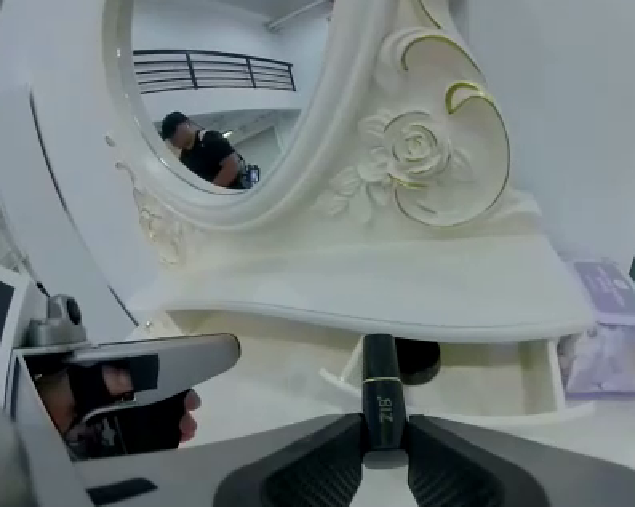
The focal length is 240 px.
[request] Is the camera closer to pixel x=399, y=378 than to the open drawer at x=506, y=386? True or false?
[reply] true
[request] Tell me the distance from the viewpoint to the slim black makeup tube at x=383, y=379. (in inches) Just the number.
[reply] 4
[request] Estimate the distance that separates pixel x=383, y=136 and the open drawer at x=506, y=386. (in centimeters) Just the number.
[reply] 25
